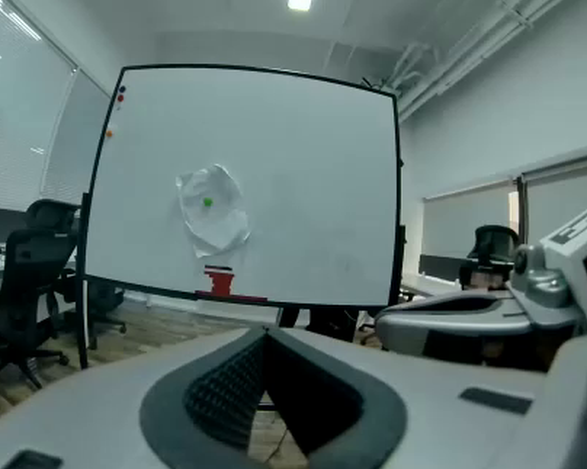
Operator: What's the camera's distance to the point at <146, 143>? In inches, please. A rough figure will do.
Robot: It's about 26 in away.
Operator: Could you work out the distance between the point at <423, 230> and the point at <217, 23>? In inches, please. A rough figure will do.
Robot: I'd say 158 in.
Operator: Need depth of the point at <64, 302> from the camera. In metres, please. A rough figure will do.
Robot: About 1.16 m from the camera.
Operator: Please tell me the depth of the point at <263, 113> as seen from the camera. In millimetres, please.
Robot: 734 mm from the camera.
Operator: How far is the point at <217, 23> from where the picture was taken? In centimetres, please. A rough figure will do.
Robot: I'd estimate 204 cm.
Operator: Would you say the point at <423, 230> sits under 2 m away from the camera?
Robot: No.
